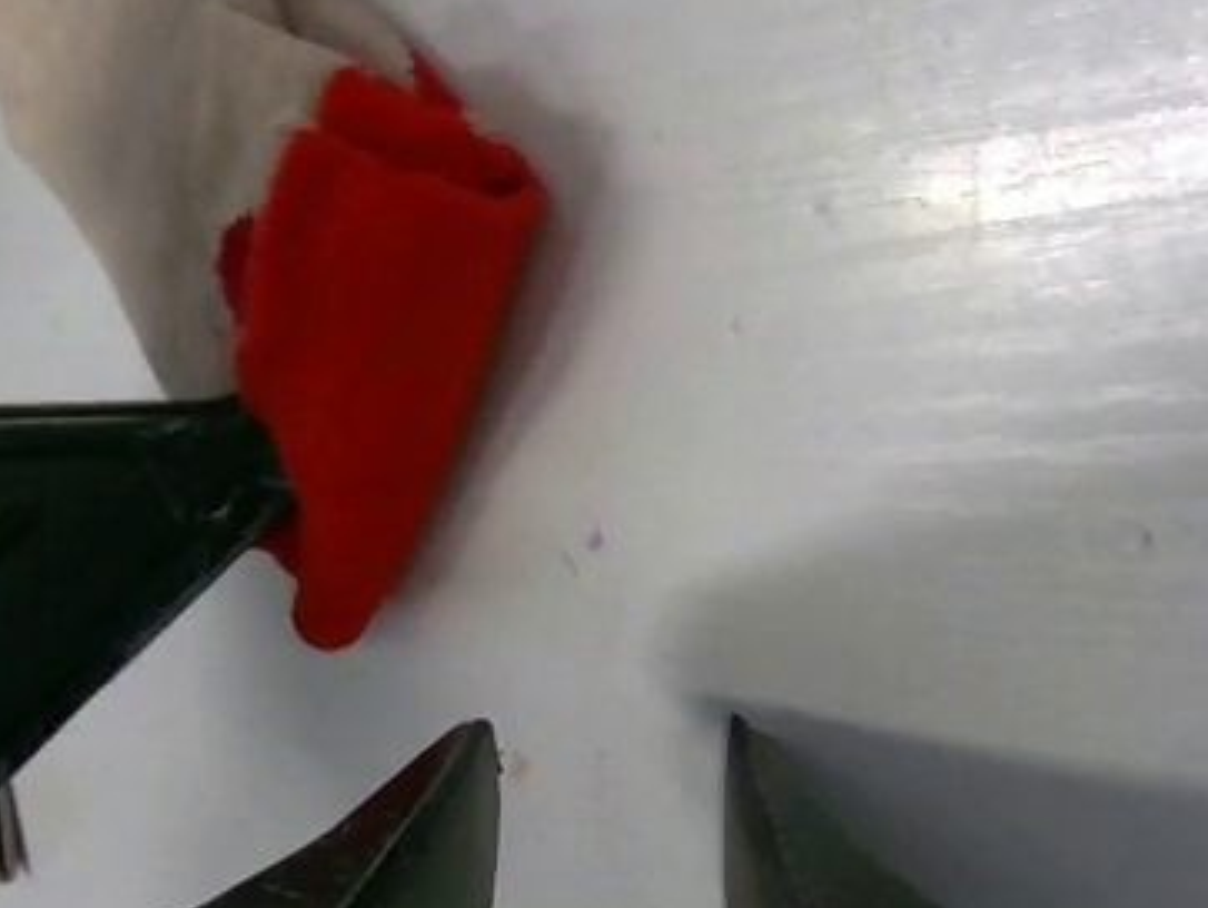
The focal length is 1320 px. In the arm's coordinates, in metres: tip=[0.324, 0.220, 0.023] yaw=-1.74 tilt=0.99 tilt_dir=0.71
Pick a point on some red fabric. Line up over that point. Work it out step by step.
Red fabric: pixel (372, 272)
Spot straight below the gripper: (699, 728)
Error right in the picture ≈ -0.032 m
Error up in the picture ≈ 0.053 m
Picture right, in the arm's axes = (cos(yaw), sin(yaw)) = (cos(-1.74), sin(-1.74)) = (-0.168, -0.986)
Picture up, in the arm's axes = (-sin(yaw), cos(yaw)) = (0.986, -0.168)
Move = error right × picture right + error up × picture up = -0.032 × (-0.168, -0.986) + 0.053 × (0.986, -0.168) = (0.058, 0.023) m
Goal = tip + move = (0.324, 0.220) + (0.058, 0.023) = (0.382, 0.243) m
Distance to move = √(0.058² + 0.023²) = 0.062 m
Lined up to begin with (within 0.02 m)? 0.062 ≥ 0.02, so no
